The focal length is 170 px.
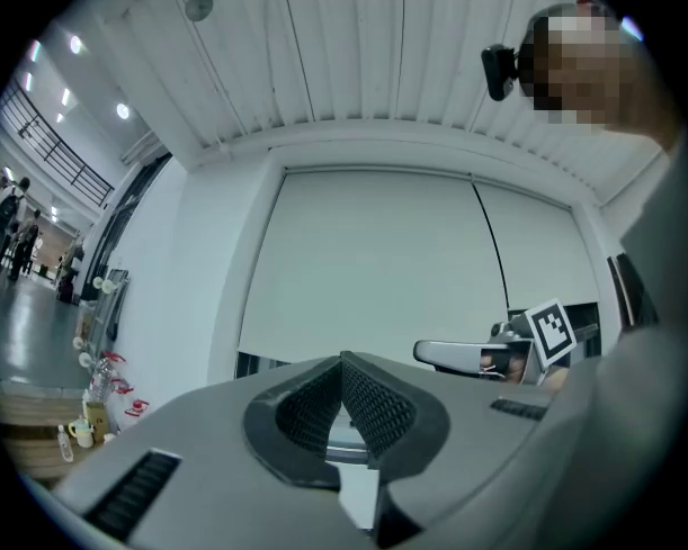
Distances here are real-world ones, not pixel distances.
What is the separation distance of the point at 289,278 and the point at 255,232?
1.323ft

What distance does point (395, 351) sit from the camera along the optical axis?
2.638 ft

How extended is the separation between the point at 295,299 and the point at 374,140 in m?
1.27

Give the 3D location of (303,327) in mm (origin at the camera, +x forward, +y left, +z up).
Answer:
(885, 219, -289)

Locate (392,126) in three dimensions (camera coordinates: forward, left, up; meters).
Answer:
(1.014, -0.376, 1.125)

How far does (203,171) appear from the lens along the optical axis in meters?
1.22

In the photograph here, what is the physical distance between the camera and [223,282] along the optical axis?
79.8 cm

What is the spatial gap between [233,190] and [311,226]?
672 millimetres

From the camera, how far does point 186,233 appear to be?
0.96m

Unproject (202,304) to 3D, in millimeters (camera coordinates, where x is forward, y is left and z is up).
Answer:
(769, 788, -167)

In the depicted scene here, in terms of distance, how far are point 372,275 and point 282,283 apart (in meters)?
0.53

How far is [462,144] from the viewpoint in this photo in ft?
3.20

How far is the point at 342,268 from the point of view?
97.4cm

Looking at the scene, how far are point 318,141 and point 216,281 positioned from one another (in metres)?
1.24

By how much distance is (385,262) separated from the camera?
96.1 centimetres

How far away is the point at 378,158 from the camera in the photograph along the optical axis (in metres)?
1.18

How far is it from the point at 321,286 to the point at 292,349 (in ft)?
1.26

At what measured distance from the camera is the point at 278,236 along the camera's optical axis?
1088mm
